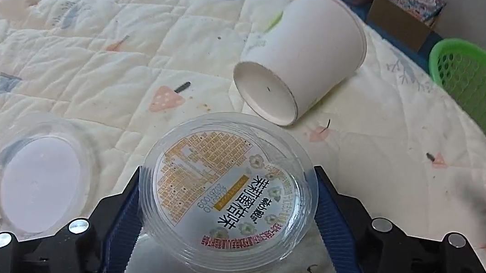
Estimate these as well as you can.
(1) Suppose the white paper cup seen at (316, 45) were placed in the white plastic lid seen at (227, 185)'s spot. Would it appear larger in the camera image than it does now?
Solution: yes
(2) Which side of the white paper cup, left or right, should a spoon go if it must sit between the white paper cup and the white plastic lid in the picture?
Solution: left
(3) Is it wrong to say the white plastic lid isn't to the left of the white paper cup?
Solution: yes
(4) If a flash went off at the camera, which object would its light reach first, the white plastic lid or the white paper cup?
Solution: the white plastic lid
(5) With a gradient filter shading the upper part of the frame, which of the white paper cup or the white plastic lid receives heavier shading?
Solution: the white paper cup
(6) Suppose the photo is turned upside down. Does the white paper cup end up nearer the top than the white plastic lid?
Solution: no
